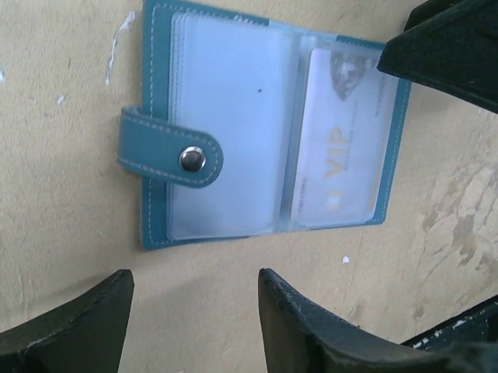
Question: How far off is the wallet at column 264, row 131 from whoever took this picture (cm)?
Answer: It's about 17 cm away.

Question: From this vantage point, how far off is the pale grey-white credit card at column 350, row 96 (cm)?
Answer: Estimated at 18 cm.

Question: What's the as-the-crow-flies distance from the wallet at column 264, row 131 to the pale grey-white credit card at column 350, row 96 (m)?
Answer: The distance is about 0.05 m.

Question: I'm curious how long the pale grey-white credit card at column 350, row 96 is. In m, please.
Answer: I'd say 0.09 m.

